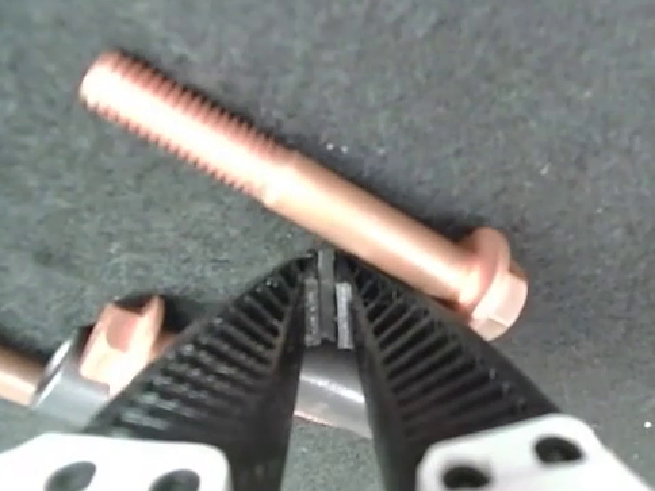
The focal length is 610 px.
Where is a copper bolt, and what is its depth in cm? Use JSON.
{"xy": [294, 191], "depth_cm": 11.8}
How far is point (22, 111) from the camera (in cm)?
12.1
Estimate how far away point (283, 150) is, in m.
0.12
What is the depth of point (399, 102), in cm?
11.9
